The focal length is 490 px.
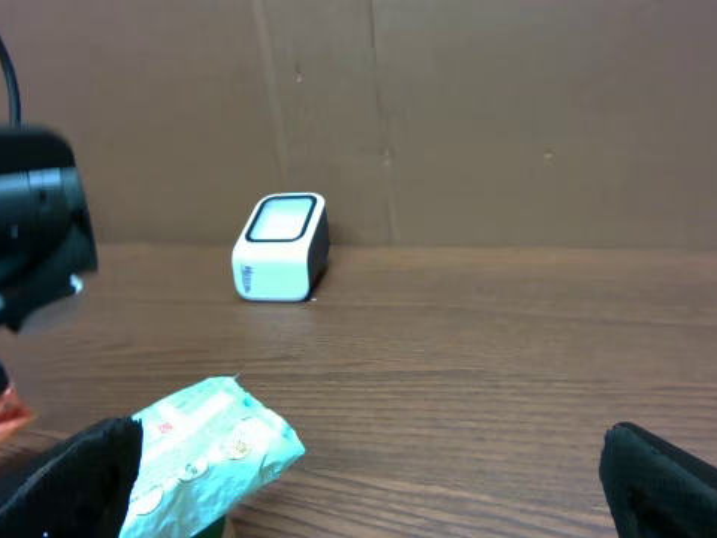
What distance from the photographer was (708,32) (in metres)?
0.45

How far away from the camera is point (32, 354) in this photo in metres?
0.50

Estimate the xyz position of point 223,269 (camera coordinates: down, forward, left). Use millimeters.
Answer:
(1, 643, 177)

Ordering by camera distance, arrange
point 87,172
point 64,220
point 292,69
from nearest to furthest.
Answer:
point 64,220 → point 292,69 → point 87,172

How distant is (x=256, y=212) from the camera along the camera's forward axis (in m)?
0.58

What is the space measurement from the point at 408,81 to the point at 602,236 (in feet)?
0.96

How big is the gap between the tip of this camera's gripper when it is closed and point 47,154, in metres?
0.18

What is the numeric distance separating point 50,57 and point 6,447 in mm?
555

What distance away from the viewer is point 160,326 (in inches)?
20.66

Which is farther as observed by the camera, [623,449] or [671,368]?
[671,368]

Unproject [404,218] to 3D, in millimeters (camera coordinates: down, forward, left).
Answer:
(-65, 631, -60)

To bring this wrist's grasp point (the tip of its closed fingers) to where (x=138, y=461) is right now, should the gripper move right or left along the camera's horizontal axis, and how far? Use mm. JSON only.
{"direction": "left", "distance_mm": 47}

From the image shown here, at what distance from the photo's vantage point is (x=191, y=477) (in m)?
0.20

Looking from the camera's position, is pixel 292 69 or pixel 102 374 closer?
pixel 102 374

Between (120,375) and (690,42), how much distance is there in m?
0.63

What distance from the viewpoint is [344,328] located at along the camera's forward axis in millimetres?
478

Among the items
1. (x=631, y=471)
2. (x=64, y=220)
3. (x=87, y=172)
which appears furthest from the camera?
(x=87, y=172)

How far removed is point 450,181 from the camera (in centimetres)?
59.1

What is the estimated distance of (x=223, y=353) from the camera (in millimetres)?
465

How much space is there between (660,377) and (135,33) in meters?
0.70

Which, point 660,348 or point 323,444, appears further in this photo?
point 660,348

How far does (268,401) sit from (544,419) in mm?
211

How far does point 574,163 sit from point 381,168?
22.7 cm

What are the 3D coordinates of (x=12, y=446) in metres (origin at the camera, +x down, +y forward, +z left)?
(0.137, 0.381, 0.268)

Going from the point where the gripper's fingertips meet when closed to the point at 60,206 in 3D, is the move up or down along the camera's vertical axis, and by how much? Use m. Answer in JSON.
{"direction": "up", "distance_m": 0.060}

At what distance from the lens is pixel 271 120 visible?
62.8cm

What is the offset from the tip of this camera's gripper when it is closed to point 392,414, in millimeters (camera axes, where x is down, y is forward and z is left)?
(74, 267, -23)
